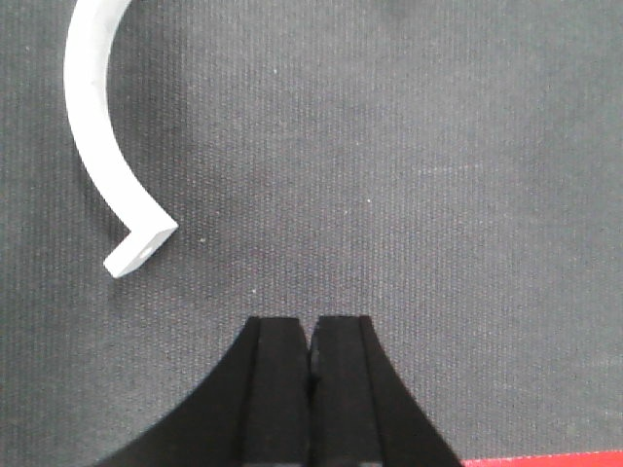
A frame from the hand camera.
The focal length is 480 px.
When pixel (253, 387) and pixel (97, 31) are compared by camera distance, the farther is pixel (97, 31).
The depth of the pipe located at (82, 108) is 19.6 cm.
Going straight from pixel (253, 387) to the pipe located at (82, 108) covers 15.6 cm.
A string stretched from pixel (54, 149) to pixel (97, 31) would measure 5.1 cm.
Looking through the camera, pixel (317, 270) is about 21.4 cm away.
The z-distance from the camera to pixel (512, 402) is 21.9 cm.
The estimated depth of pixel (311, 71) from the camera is 21.4 cm.
